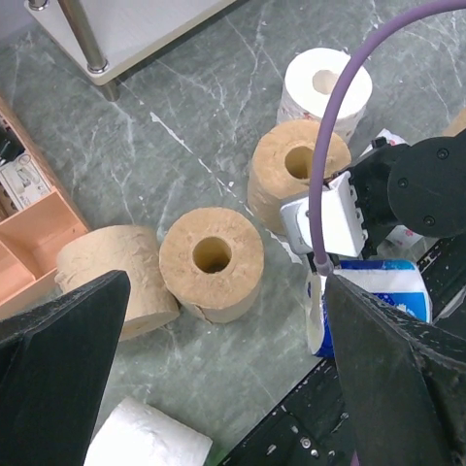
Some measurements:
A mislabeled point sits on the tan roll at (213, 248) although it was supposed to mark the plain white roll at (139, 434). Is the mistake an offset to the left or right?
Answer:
right
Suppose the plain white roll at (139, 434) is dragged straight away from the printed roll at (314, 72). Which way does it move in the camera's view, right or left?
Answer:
left
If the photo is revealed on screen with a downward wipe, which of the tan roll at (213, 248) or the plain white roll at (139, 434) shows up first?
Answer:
the tan roll
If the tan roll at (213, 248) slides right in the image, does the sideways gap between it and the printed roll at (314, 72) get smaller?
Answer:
yes
